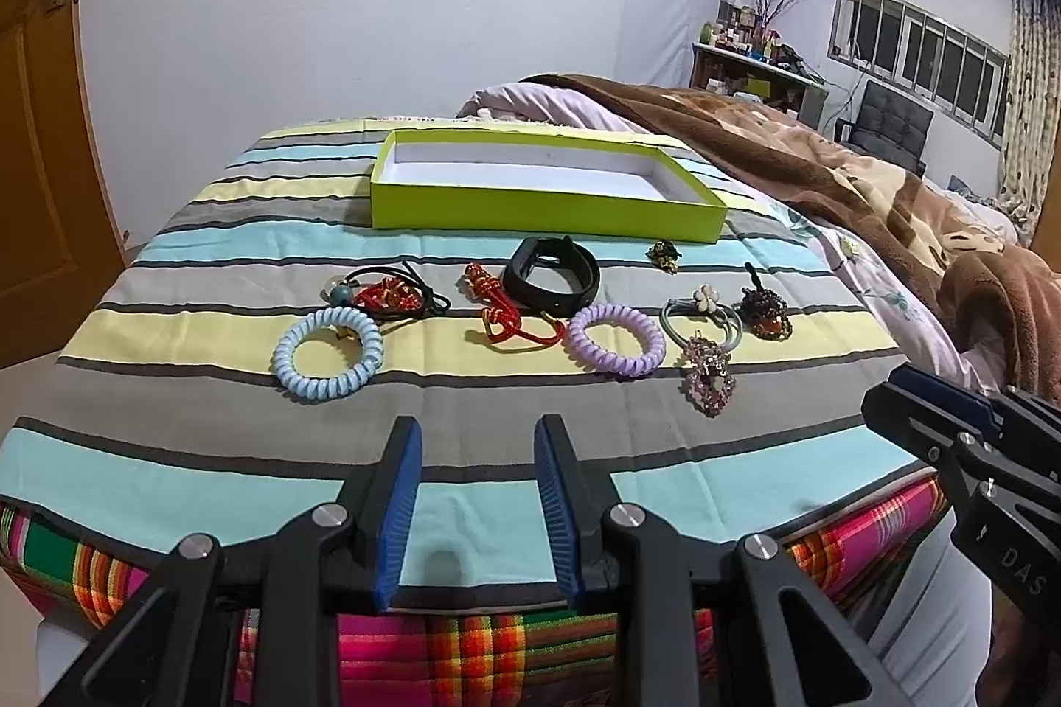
which farther the brown blanket seen at [836, 192] or the lime-green box ... The brown blanket.
the black wristband seen at [565, 252] distance from viewpoint ... 28.7 centimetres.
the black wristband seen at [565, 252] span across ... 5.4 centimetres.
